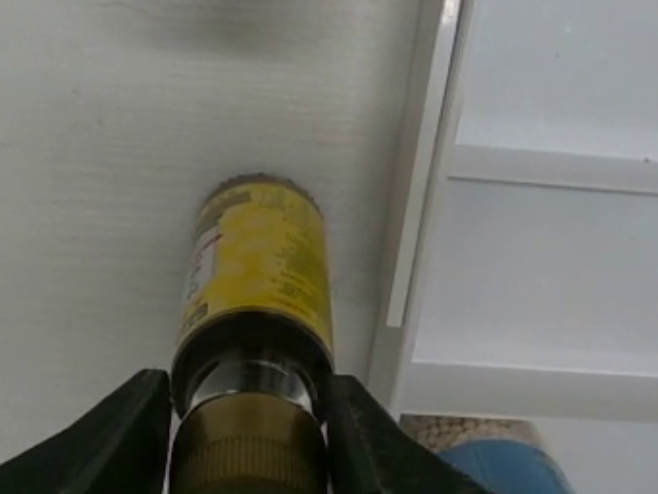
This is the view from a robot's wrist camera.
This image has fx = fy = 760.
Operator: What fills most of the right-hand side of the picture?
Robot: a white tray or shelf with dividers
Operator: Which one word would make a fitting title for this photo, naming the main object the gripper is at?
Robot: Bottle
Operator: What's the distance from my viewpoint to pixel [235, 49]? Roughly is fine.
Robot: Measured from the camera, pixel [235, 49] is 24 cm away.
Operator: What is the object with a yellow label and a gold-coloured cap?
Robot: a small bottle
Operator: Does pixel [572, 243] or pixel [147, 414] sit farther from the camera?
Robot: Between pixel [572, 243] and pixel [147, 414], the greater distance from the camera belongs to pixel [572, 243].
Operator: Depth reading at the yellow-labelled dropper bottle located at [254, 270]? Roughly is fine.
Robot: From where the picture was taken, the yellow-labelled dropper bottle located at [254, 270] is about 18 cm away.
